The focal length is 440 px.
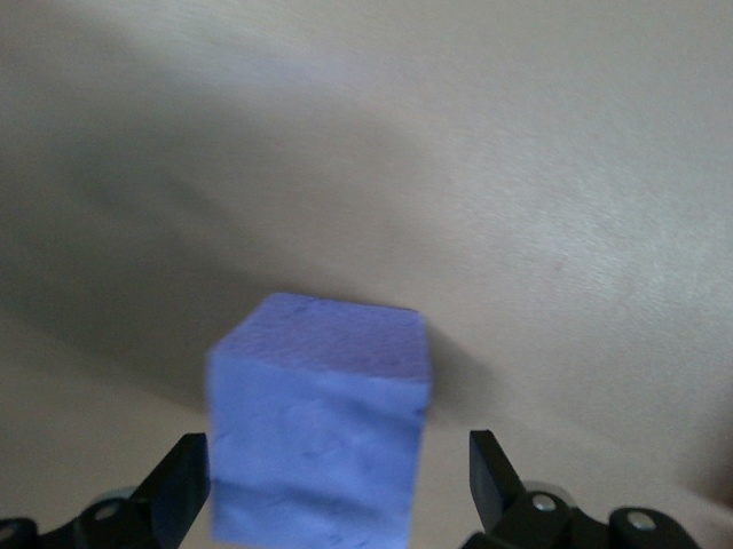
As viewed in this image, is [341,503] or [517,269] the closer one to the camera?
[341,503]

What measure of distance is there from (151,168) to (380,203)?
0.087 meters

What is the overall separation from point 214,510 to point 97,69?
15.5 centimetres

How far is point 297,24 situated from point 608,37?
0.344ft

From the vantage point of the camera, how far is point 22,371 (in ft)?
0.613

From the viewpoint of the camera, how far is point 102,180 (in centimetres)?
16.7

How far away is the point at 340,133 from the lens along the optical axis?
0.158m

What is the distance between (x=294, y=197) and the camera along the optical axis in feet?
0.539

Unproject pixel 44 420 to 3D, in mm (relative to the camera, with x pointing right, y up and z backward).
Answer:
(-142, -63, -192)

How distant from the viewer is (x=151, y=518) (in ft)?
0.364

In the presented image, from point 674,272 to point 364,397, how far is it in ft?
0.421

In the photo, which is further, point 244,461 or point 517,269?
point 517,269

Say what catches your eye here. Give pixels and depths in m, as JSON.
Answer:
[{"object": "purple block", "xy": [320, 424], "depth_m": 0.114}]

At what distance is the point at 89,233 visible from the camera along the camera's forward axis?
172 millimetres

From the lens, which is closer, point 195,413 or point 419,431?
point 419,431

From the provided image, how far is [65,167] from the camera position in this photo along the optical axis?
0.167 meters

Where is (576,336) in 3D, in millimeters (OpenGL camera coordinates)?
(80, -23, -170)

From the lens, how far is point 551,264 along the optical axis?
0.539 feet
